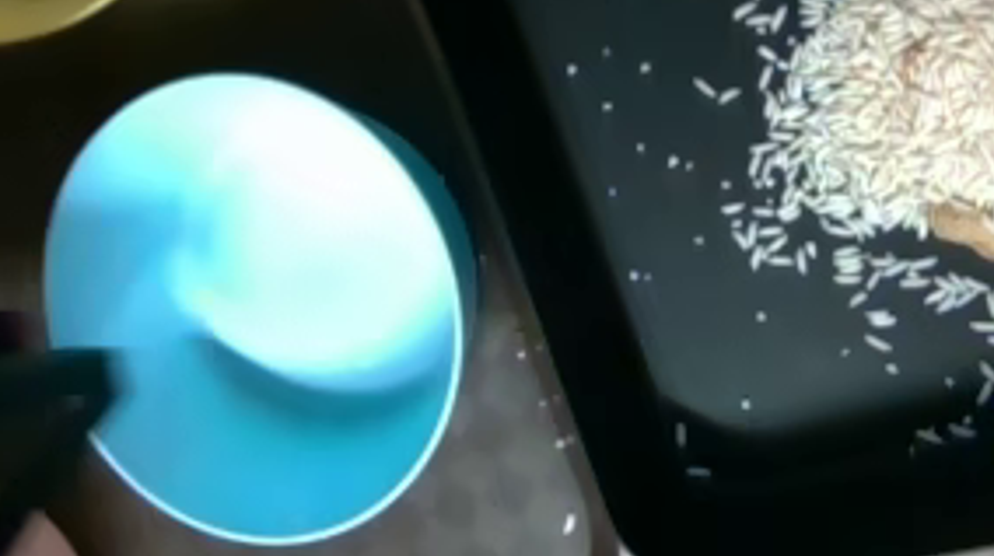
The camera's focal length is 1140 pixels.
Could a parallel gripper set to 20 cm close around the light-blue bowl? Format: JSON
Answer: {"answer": true}
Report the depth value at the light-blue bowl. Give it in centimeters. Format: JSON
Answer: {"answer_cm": 33.3}
